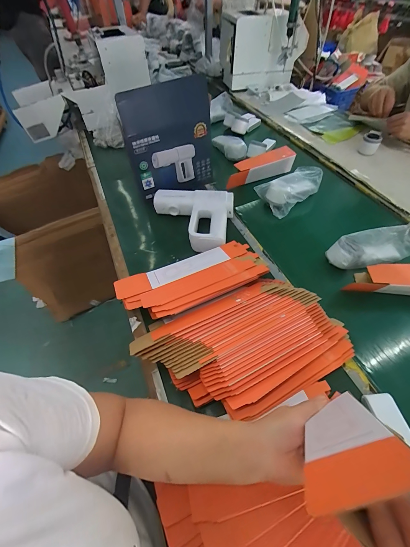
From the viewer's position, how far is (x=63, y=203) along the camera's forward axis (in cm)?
121.5

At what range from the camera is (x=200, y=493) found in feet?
1.10

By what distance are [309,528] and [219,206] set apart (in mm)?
595

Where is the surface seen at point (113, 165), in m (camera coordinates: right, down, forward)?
(-0.370, -0.436, 1.040)

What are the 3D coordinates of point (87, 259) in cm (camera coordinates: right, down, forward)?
(-51.2, -6.1, 112.5)

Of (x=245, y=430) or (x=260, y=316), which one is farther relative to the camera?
(x=260, y=316)

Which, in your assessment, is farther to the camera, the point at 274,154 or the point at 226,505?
the point at 274,154

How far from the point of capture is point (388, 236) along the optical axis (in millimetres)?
557

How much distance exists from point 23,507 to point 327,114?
1426mm

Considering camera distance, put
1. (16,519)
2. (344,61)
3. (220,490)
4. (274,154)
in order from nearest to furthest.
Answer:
(16,519) → (220,490) → (274,154) → (344,61)

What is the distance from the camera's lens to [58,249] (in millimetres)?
1026

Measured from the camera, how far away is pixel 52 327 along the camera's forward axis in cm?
147.5

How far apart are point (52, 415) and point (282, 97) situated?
1.42 metres

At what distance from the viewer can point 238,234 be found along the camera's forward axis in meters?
0.67

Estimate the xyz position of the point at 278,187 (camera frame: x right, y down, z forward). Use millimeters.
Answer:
(203, -239, 714)

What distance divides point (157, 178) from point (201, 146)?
0.15 meters

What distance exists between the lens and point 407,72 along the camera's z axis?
995mm

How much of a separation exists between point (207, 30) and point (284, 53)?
0.46m

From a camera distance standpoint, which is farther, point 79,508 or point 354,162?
point 354,162

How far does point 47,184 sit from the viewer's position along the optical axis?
3.884ft

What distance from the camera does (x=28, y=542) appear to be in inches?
6.43

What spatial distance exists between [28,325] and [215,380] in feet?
4.93

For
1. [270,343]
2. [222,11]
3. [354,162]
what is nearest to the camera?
[270,343]
